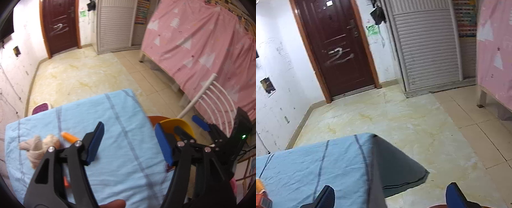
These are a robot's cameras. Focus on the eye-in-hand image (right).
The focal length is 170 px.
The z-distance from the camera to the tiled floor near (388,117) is 1.85 meters.
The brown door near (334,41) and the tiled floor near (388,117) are 1.46 meters apart.
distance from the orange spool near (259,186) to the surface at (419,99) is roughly 1.96 meters
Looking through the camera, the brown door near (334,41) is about 2.41 meters away.
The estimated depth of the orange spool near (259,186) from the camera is 0.22 meters.
